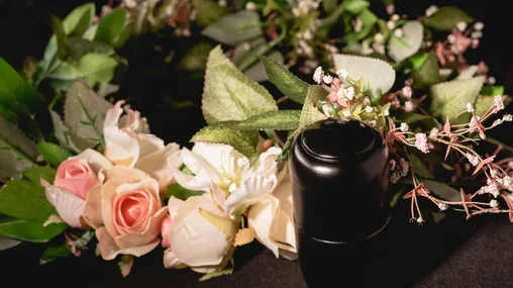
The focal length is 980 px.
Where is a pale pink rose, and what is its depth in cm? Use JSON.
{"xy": [125, 212], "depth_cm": 85.9}
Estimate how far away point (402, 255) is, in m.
0.88
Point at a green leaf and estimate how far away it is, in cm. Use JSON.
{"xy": [267, 121], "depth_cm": 80.2}
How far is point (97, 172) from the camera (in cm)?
88.0
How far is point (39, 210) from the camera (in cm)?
87.9
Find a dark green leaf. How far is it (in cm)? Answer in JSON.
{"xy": [229, 138], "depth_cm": 81.3}
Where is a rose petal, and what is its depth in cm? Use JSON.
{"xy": [265, 221], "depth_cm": 82.1}
